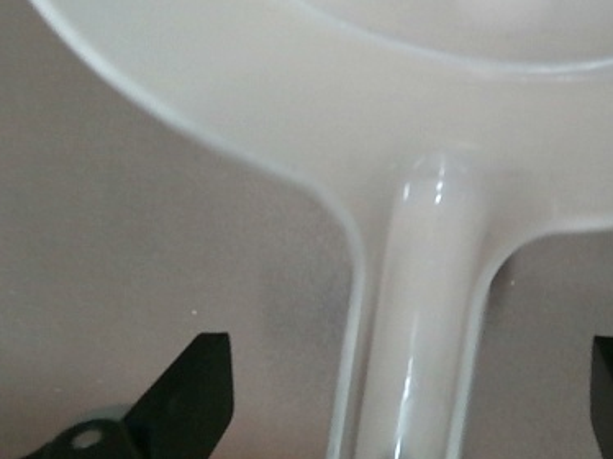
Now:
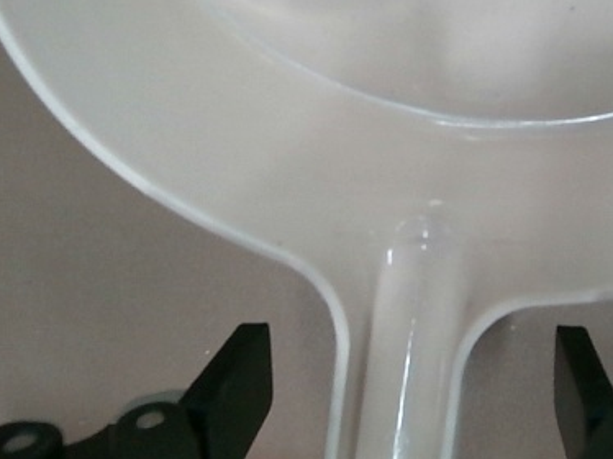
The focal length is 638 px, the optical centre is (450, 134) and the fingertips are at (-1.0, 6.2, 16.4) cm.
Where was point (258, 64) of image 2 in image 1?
out of view
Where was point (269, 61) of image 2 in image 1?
out of view
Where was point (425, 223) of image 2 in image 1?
[441, 161]
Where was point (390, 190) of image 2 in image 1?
[404, 125]
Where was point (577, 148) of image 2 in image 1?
[591, 88]
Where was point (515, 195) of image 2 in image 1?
[531, 131]
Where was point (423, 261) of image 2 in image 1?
[439, 198]
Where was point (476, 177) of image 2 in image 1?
[490, 115]
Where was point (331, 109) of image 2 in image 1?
[338, 48]
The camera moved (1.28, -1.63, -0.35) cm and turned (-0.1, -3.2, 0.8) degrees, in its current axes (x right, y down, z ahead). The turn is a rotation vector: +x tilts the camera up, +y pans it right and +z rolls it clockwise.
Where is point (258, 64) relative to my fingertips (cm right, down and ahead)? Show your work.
Match in image 1: out of view, so can't triangulate
Depth ≈ 17.4 cm
Right of the camera = (x - centre x) · depth / focal length = (258 - 450) · 17.4 / 638 = -5.2 cm
Down from the camera = (y - centre y) · depth / focal length = (64 - 134) · 17.4 / 638 = -1.9 cm
Offset = (right, down, depth) - fingertips = (-5.2, -1.9, 17.4) - (-1.0, 6.2, 16.4) = (-4.2, -8.1, 1.0) cm
Between the fingers? no
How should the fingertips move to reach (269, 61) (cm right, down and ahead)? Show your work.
Match in image 1: out of view, so can't triangulate
Depth ≈ 17.7 cm
Right of the camera = (x - centre x) · depth / focal length = (269 - 450) · 17.7 / 638 = -5.0 cm
Down from the camera = (y - centre y) · depth / focal length = (61 - 134) · 17.7 / 638 = -2.0 cm
Offset = (right, down, depth) - fingertips = (-5.0, -2.0, 17.7) - (-1.0, 6.2, 16.4) = (-4.0, -8.2, 1.3) cm
Between the fingers? no
